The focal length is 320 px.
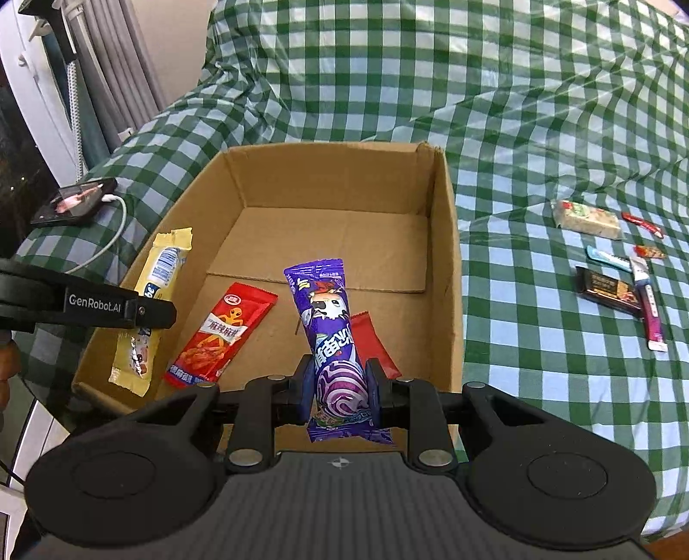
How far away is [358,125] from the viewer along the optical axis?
54.9 cm

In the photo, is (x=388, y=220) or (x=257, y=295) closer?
(x=257, y=295)

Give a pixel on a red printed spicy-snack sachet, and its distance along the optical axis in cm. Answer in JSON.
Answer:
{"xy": [224, 332], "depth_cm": 31.3}

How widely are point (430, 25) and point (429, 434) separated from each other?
62.1 centimetres

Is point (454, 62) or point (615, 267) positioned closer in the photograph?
point (615, 267)

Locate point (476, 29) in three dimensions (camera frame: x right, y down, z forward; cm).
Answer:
(23.8, -45.7, 39.2)

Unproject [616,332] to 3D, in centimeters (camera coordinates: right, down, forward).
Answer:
(33.6, 5.4, 28.4)

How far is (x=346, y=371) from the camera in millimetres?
127

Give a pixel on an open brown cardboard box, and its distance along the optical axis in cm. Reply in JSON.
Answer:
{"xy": [448, 241], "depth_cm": 25.1}

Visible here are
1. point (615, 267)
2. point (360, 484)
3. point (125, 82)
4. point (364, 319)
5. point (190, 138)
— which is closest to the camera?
point (360, 484)

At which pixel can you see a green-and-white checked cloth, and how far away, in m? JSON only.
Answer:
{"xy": [495, 108], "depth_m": 0.434}

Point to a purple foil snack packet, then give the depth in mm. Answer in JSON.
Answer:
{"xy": [330, 328], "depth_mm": 147}

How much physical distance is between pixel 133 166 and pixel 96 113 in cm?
50.6

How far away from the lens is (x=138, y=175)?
1.173 feet

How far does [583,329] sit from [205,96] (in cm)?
70.8

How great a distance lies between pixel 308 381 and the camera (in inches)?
4.34

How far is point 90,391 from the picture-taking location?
181mm

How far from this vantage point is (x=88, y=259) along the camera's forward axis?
0.283 m

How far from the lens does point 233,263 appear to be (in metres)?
0.384

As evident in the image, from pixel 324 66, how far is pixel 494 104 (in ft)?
1.045

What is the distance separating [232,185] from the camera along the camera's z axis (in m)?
0.412
